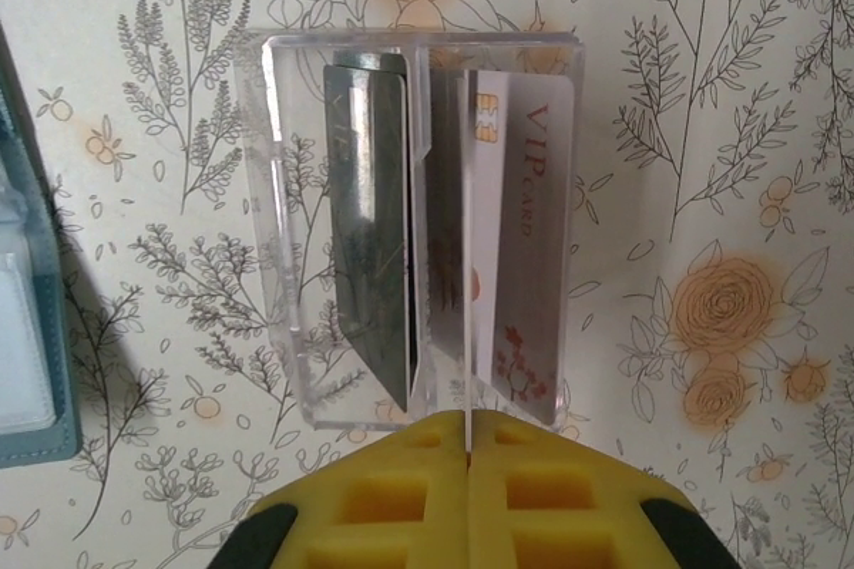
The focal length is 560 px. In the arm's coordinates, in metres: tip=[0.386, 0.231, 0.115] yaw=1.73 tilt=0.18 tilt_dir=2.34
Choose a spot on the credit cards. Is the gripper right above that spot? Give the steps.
Credit cards: at (520, 242)
Going straight down, the gripper lands at: (435, 312)
Offset right in the image ~ 0.021 m
Offset up in the image ~ 0.017 m
Image right, in the arm's axes = (cos(yaw), sin(yaw)) = (cos(1.73), sin(1.73)) = (-0.159, 0.987)
Image up, in the arm's axes = (-sin(yaw), cos(yaw)) = (-0.987, -0.159)
Move = offset right * image right + offset up * image up = 0.021 * (-0.159, 0.987) + 0.017 * (-0.987, -0.159) = (-0.020, 0.018) m
Goal = tip + move = (0.386, 0.231) + (-0.020, 0.018) = (0.366, 0.249) m
Length of the move = sqrt((-0.020)**2 + 0.018**2) = 0.027 m
Lined up (within 0.02 m)? 0.027 >= 0.02, so no
